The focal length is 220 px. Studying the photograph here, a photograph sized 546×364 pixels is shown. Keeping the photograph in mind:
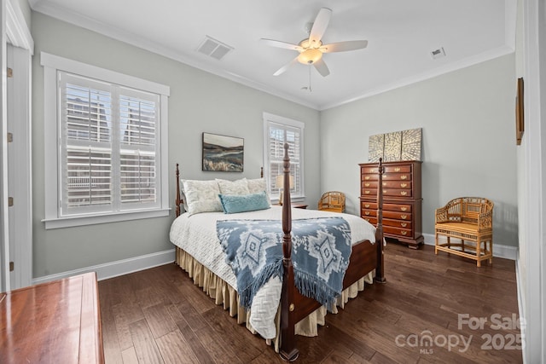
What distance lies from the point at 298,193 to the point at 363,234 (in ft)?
9.33

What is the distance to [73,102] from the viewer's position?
2475 millimetres

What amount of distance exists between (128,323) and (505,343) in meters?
2.85

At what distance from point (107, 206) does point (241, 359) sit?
2343 mm

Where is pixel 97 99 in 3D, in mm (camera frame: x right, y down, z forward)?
(-2071, -978, 2619)

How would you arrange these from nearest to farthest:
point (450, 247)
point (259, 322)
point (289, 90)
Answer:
point (259, 322), point (450, 247), point (289, 90)

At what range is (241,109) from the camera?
401cm

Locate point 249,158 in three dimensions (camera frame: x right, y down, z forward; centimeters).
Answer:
(-44, -44, 412)

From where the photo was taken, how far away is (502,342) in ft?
5.18

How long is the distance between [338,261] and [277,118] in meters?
3.40

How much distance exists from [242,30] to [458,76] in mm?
3435

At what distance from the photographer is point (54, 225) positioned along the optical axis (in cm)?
236

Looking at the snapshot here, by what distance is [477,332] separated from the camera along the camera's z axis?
5.55ft

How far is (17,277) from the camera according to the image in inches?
82.7

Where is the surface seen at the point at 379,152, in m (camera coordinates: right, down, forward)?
(2.12, -0.59, 4.42)

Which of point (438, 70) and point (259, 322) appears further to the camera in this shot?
point (438, 70)

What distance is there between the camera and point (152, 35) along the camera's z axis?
2.84 meters

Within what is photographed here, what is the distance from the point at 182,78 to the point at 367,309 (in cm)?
372

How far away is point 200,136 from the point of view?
11.4 feet

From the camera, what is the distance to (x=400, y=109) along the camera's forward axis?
420 centimetres

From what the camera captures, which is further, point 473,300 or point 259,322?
point 473,300

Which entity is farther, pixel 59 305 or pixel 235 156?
pixel 235 156

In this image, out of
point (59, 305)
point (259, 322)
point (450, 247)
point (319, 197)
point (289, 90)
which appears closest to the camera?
point (59, 305)
